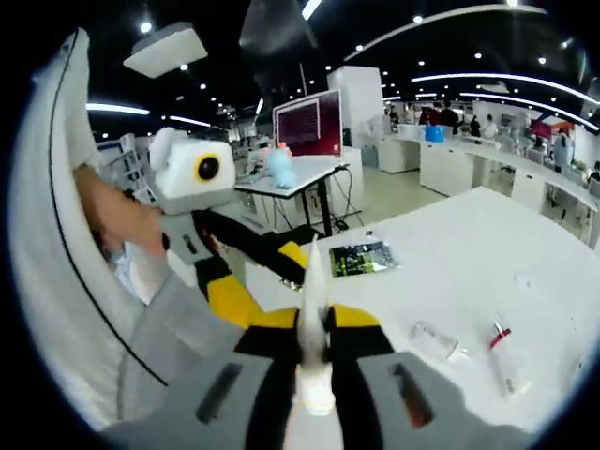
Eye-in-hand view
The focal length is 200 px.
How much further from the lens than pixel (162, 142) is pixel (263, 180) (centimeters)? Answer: 46.0 centimeters.
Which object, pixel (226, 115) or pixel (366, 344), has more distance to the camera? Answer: Pixel (226, 115).
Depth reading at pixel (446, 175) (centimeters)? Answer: 225.5 centimeters.
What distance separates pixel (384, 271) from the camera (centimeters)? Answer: 40.9 centimeters.
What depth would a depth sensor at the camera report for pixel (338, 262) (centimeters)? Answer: 45.9 centimeters.
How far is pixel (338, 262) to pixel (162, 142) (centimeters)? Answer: 42.2 centimeters.
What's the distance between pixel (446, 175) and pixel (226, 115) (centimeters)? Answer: 551.2 centimeters.
